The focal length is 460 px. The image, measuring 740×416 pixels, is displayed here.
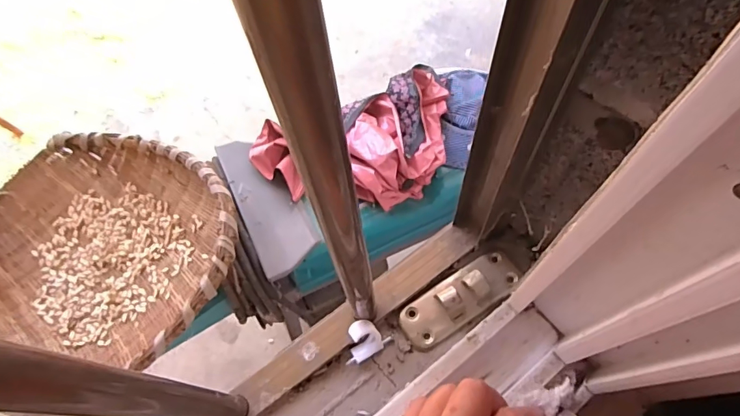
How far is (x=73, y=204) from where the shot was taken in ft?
2.58

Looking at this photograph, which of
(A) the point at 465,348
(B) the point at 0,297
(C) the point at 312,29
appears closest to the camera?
(C) the point at 312,29

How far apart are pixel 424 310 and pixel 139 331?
517 mm

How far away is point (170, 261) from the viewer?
743 millimetres

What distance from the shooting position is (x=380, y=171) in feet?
2.51

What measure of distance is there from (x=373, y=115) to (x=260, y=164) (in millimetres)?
232

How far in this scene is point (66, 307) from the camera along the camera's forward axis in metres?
0.74

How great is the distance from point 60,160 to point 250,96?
0.96m

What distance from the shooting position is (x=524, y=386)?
0.31m

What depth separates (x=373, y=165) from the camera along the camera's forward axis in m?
0.77

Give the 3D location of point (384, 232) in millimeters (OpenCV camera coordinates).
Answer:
(28, 43, 843)

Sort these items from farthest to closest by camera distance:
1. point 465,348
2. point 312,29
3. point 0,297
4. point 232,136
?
1. point 232,136
2. point 0,297
3. point 465,348
4. point 312,29

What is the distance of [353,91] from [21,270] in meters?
1.21

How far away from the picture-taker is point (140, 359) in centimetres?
58.7

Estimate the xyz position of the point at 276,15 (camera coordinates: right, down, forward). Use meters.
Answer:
(-0.020, -0.042, 0.098)

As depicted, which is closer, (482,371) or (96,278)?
(482,371)

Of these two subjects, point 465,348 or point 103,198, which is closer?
point 465,348

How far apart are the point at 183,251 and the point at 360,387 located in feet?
1.63

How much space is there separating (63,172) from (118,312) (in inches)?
10.46

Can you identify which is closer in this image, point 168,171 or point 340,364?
point 340,364

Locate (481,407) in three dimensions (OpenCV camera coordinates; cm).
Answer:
(6.4, 11.3, 26.3)

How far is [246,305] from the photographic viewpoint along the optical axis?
0.72 m

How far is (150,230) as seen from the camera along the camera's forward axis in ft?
2.53
